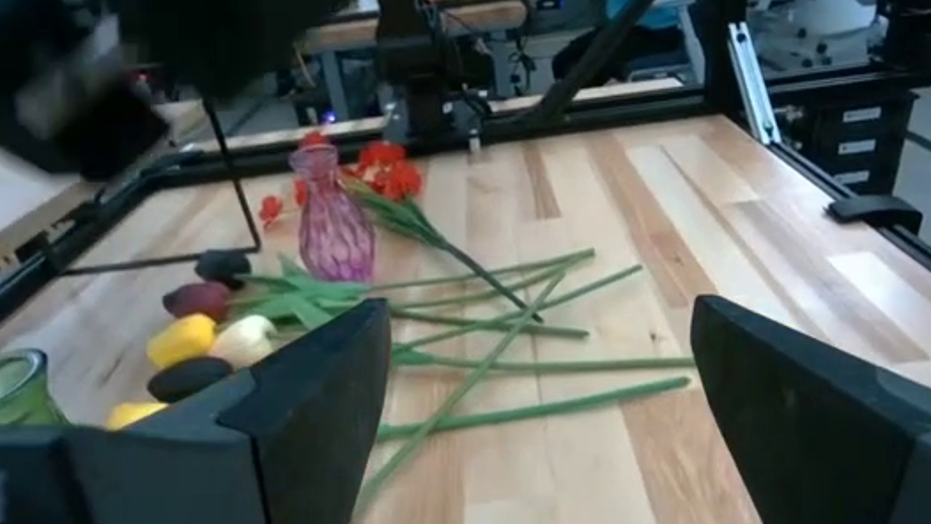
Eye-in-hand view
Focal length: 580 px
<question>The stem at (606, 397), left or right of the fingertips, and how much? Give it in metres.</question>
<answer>Right: 0.053 metres.</answer>
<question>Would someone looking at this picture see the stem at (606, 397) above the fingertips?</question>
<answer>No.</answer>
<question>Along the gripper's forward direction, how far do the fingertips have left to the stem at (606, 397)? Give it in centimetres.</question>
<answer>17.6 centimetres.</answer>
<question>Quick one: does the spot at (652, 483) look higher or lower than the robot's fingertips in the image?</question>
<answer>Lower.</answer>
